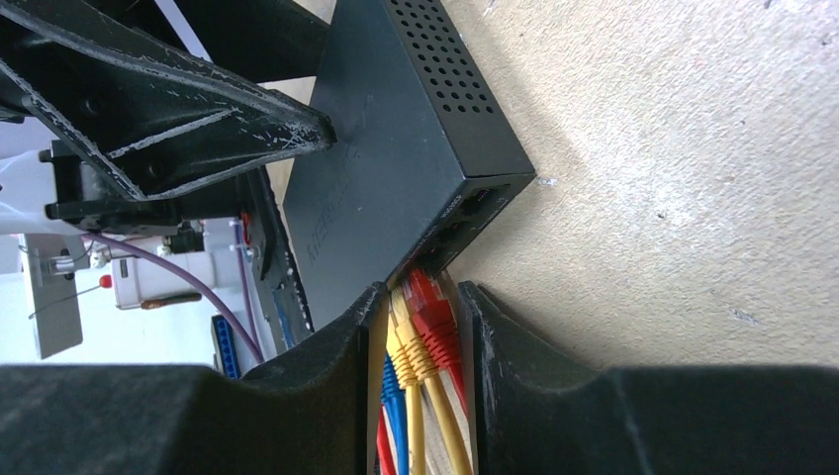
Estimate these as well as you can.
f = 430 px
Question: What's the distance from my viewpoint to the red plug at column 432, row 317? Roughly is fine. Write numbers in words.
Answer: fifteen centimetres

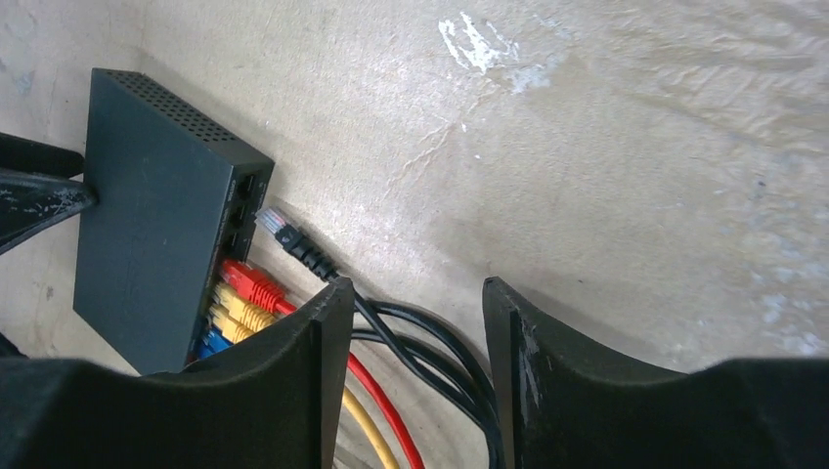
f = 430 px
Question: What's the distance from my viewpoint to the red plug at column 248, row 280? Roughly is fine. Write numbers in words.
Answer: twenty centimetres

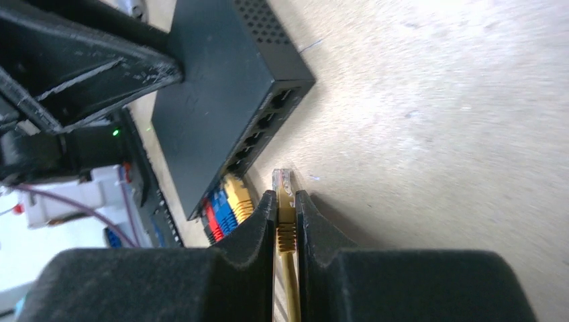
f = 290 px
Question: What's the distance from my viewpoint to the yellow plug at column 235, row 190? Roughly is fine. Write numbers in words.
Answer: eighteen centimetres

